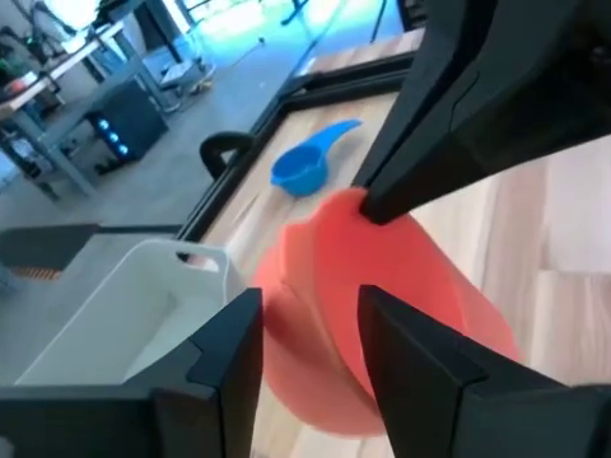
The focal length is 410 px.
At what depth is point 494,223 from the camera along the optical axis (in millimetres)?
366

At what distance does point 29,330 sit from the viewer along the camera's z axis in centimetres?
164.0

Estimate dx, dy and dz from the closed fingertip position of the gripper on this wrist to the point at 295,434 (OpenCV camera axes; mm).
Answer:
(-9, 132, 192)

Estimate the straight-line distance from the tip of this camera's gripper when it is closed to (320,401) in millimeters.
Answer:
26

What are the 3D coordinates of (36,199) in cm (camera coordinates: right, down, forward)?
(-197.8, -22.1, 286.0)

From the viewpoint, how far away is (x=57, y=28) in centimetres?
261.2

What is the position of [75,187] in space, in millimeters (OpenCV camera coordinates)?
(-1558, -281, 2666)

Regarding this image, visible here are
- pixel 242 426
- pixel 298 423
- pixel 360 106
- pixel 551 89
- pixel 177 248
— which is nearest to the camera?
pixel 242 426

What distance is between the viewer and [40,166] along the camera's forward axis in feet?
8.338

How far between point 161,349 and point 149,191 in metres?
1.921

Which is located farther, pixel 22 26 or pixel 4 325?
pixel 22 26

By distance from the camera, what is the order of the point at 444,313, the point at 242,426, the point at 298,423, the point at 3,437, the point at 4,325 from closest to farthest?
1. the point at 3,437
2. the point at 242,426
3. the point at 444,313
4. the point at 298,423
5. the point at 4,325

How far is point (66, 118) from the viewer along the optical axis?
2.291 metres

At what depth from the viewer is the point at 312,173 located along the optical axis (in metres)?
0.508

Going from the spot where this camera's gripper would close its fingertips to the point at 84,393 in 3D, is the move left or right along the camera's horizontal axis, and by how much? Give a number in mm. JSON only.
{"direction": "left", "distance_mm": 20}

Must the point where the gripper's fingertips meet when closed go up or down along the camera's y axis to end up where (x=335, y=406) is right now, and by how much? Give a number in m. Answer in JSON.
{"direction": "down", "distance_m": 0.027}

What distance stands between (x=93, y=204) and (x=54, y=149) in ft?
1.265

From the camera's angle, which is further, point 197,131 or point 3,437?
point 197,131

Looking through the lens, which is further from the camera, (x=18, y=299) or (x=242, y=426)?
(x=18, y=299)

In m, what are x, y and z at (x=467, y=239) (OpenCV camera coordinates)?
(0.138, 0.009, 0.366)

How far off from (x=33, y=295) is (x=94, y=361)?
1891mm

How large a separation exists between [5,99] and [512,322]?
2664 millimetres

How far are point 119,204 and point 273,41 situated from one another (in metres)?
1.871

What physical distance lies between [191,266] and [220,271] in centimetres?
4.2

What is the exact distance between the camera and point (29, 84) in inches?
84.01

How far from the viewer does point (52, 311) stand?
1.672 m

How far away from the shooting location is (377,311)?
0.298ft
